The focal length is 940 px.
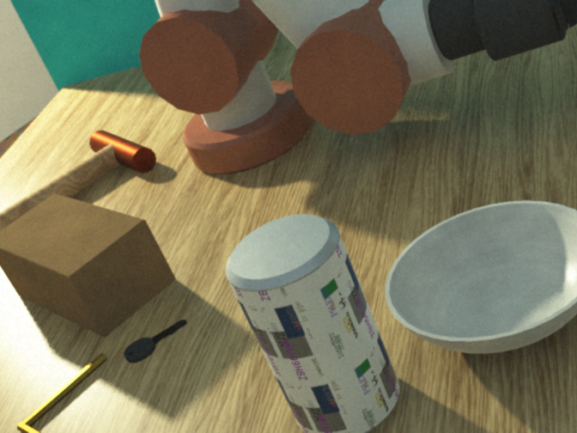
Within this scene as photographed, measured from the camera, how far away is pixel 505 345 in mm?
526

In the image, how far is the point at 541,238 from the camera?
2.004 feet

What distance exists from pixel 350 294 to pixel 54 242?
13.30 inches

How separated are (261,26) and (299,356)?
0.447 m

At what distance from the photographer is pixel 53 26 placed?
1.273 meters

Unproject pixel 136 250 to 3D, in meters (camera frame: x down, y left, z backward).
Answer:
(0.026, 0.119, -0.742)

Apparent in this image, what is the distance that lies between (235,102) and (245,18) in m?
0.078

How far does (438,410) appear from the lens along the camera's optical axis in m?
0.541

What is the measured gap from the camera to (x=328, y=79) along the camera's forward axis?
77.8 cm

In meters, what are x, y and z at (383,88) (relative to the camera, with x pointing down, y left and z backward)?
(-0.104, -0.077, -0.765)

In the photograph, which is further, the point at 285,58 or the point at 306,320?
the point at 285,58

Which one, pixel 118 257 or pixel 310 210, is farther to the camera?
pixel 310 210

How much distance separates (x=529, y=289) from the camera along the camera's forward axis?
0.594m

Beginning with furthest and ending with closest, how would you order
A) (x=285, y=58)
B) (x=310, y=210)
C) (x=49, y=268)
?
(x=285, y=58) → (x=310, y=210) → (x=49, y=268)

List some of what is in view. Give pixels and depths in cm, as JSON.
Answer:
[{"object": "can", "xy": [314, 325], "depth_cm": 50.1}, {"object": "hex key", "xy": [60, 395], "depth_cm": 68.4}, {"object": "box", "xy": [81, 262], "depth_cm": 71.9}, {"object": "bowl", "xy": [497, 276], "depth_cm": 61.7}]

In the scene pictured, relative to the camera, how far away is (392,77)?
2.482 feet

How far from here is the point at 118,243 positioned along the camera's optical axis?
73.0 cm

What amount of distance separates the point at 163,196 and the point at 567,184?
0.396m
